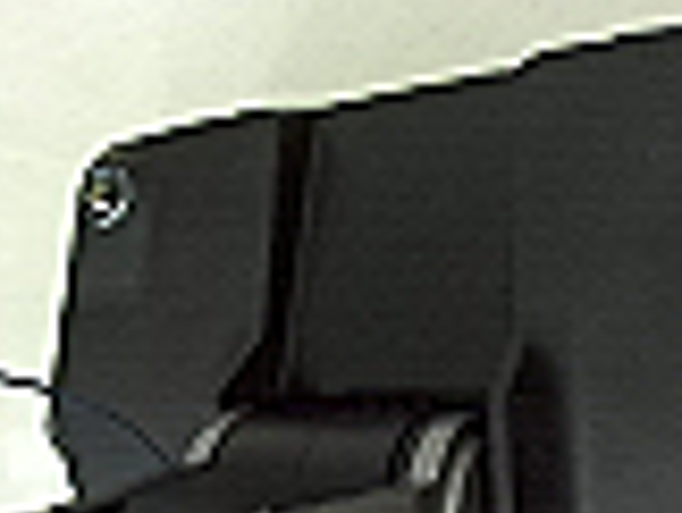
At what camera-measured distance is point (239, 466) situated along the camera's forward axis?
1.452 ft

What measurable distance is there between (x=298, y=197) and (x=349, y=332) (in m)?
0.12

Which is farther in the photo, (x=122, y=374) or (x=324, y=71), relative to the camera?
(x=324, y=71)

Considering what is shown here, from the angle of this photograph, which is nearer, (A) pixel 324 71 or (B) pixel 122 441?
(B) pixel 122 441

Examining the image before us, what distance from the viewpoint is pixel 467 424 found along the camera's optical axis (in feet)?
1.37

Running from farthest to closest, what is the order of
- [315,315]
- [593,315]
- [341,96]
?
[341,96], [315,315], [593,315]

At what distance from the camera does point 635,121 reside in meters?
0.45

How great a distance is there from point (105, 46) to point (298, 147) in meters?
0.62

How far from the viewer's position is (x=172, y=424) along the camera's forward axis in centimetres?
60.4

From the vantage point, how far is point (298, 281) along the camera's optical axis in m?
0.60

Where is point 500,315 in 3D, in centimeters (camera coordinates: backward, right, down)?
(-50.1, 10.6, 3.9)

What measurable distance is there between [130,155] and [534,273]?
0.39 metres

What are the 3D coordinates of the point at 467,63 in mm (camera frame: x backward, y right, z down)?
(-823, 139, -214)

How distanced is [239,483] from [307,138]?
1.017 feet

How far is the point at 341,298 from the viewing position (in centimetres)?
58.2

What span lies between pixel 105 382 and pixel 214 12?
1.837 ft

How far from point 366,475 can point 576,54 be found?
0.940 ft

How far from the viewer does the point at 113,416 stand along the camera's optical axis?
63.4cm

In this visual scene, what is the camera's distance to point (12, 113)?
1214 millimetres

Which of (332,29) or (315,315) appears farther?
(332,29)

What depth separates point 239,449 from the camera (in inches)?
17.81

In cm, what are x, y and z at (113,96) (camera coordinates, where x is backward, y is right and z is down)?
(-109.9, -32.2, -22.9)

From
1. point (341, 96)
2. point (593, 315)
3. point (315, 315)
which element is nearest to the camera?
point (593, 315)
